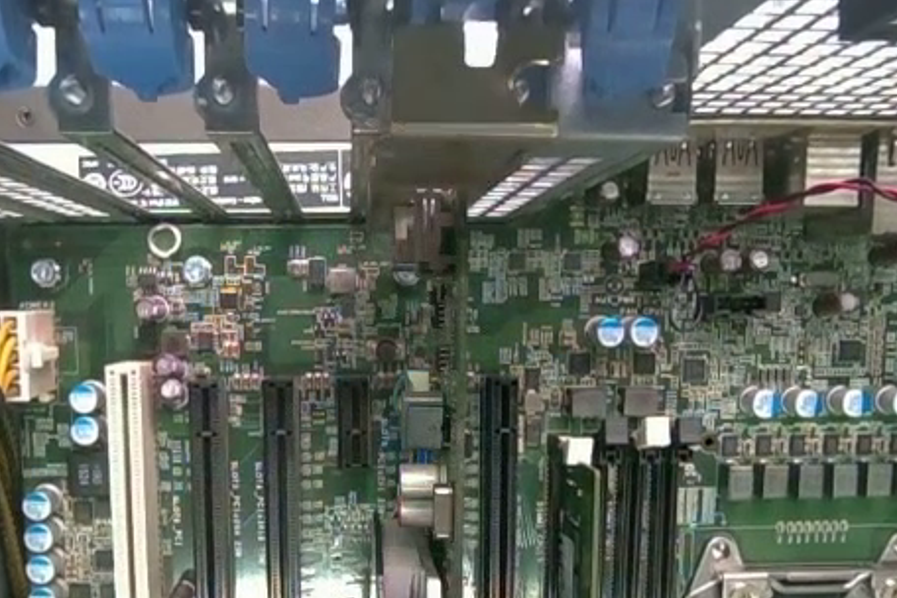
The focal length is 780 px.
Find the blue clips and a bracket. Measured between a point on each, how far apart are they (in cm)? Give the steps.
Blue clips: at (292, 24), depth: about 9.3 cm
Bracket: at (449, 111), depth: about 10.8 cm
Gap across the image: about 2.1 cm
Depth gap = 10.8 - 9.3 = 1.5 cm
Distance = sqrt(gap across the image^2 + depth gap^2) = sqrt(2.1^2 + 1.5^2) = 2.6 cm
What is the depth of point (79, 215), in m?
0.19
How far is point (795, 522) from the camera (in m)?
0.23
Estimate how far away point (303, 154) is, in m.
0.13
